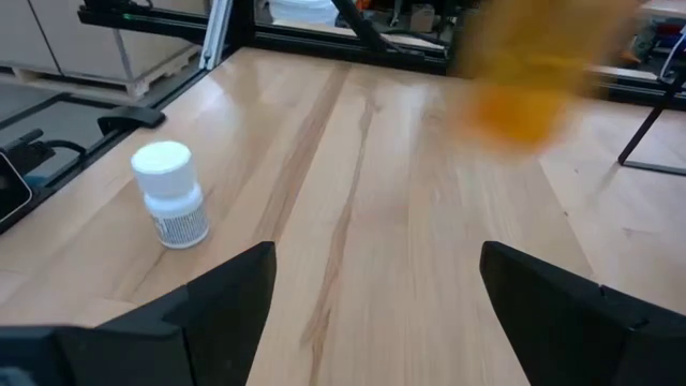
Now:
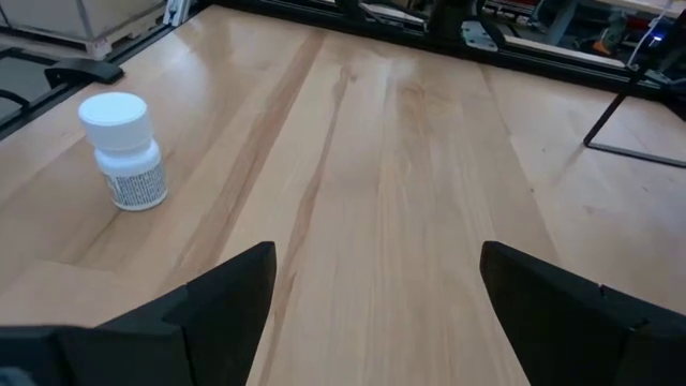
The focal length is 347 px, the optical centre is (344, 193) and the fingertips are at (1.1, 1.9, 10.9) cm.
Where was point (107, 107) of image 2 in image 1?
[156, 157]
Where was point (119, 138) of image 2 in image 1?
[166, 185]
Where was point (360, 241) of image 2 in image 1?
[393, 273]
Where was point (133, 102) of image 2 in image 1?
[178, 151]
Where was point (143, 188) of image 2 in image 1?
[187, 227]
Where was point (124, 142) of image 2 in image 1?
[171, 187]
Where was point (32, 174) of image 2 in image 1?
[89, 217]
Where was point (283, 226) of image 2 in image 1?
[317, 260]
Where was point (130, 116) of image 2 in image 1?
[175, 164]
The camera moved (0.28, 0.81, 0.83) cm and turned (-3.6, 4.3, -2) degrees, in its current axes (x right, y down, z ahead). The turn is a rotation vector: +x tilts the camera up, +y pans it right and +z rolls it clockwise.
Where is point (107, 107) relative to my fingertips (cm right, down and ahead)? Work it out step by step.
In image 1: (156, 157)
Lens distortion: small
Corrected for the turn = (156, 157) rotated by (3.6, -4.3, 2) degrees = (121, 125)
Disparity in y = 125 - 107 = 18 px
Pixels from centre = 125 - 193 = -68 px
Depth = (focal length * move down - pixels from centre * move ahead) / disparity = (347 * 0.81 - (-68) * 0.83) / 18 = (281.07 - (-56.44)) / 18 = 337.51 / 18 = 18.8 cm
Right of the camera = (x - centre x) * depth / focal length = (107 - 344) * 18.8 / 347 = -12.8 cm
Down from the camera = (y - centre y) * depth / focal length = (107 - 193) * 18.8 / 347 = -4.7 cm
From the fingertips = (right, down, depth) - fingertips = (-12.8, -4.7, 18.8) - (1.1, 1.9, 10.9) = (-13.9, -6.6, 7.9) cm
Between the fingers? no
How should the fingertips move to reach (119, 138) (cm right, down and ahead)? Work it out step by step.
In image 1: (166, 185)
Lens distortion: small
Corrected for the turn = (166, 185) rotated by (3.6, -4.3, 2) degrees = (132, 155)
Disparity in y = 155 - 138 = 17 px
Pixels from centre = 155 - 193 = -38 px
Depth = (focal length * move down - pixels from centre * move ahead) / disparity = (347 * 0.81 - (-38) * 0.83) / 17 = (281.07 - (-31.54)) / 17 = 312.61 / 17 = 18.4 cm
Right of the camera = (x - centre x) * depth / focal length = (119 - 344) * 18.4 / 347 = -11.9 cm
Down from the camera = (y - centre y) * depth / focal length = (138 - 193) * 18.4 / 347 = -2.9 cm
From the fingertips = (right, down, depth) - fingertips = (-11.9, -2.9, 18.4) - (1.1, 1.9, 10.9) = (-13.0, -4.8, 7.5) cm
Between the fingers? no
